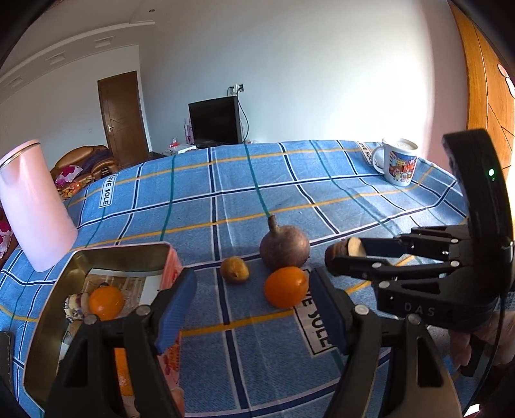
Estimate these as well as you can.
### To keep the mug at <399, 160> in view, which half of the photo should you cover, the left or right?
left

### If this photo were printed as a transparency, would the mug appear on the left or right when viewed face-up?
right

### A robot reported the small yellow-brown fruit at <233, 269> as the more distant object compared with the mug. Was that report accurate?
no

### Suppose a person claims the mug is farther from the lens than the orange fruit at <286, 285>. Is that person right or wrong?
right

